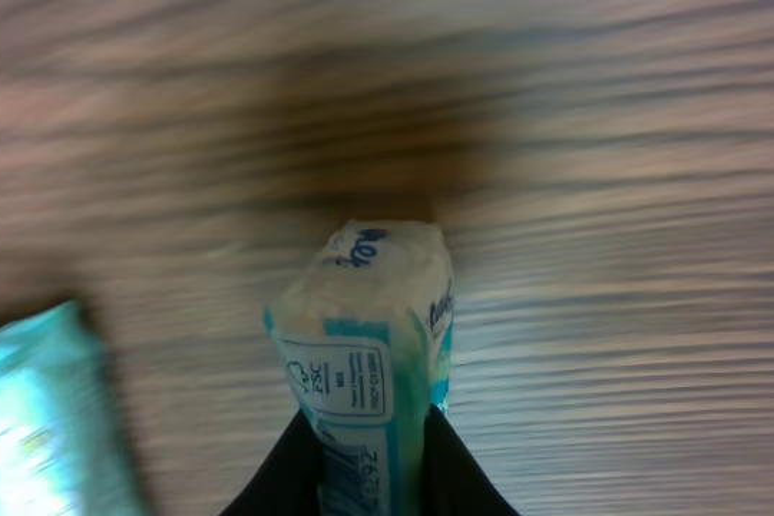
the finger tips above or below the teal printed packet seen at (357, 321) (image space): Below
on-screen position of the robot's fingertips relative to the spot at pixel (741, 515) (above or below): Above
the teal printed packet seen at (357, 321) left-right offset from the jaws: Left: 4 millimeters
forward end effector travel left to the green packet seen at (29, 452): 7 millimeters
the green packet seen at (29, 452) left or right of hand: Left
